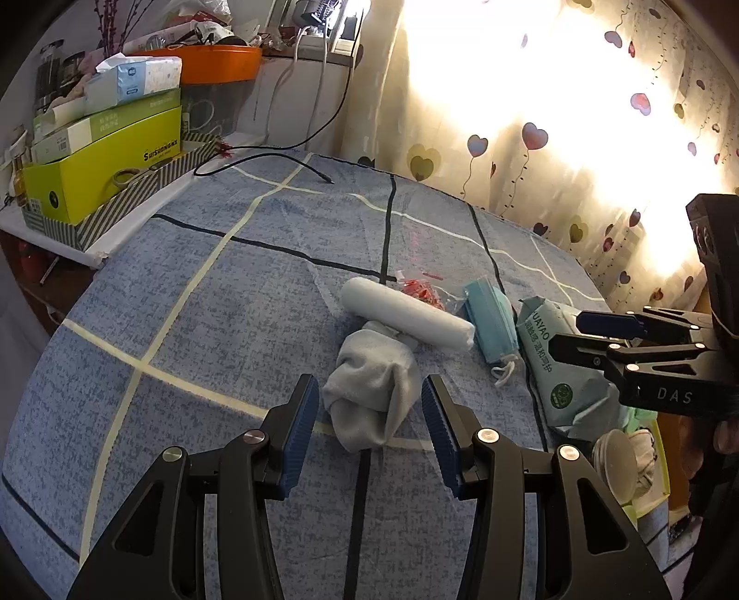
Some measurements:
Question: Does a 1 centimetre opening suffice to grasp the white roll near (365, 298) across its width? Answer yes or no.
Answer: No

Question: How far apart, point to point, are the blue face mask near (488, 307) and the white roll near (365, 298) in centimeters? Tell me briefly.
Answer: Around 12.7 centimetres.

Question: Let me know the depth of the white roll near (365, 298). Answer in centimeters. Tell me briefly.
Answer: 20.6 centimetres from the camera.

